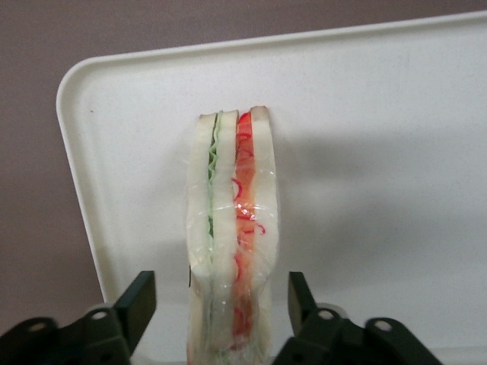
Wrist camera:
To have my jaws aim straight at the sandwich at [232, 252], which way in my camera view: up or down?
up
What's the sideways correction so the jaws line up with the sandwich at [232, 252]? I need it in inches.
0.2 right
